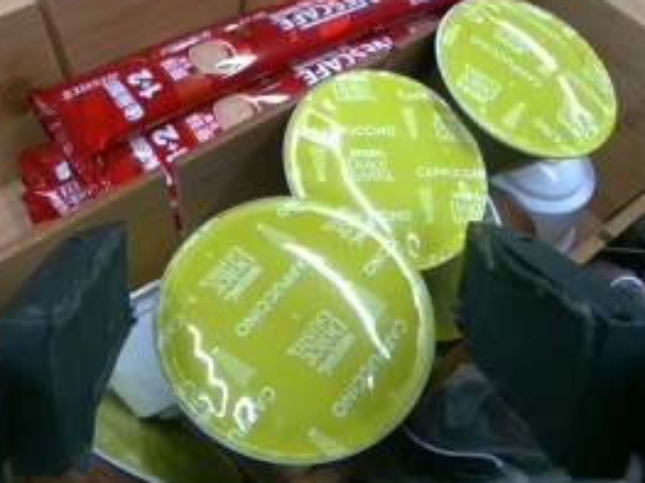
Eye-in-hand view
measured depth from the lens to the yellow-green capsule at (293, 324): 9.9 cm
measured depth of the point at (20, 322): 5.9 cm
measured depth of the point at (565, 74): 15.2 cm
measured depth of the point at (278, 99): 16.2 cm
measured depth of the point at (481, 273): 9.0 cm
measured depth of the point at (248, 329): 9.8 cm
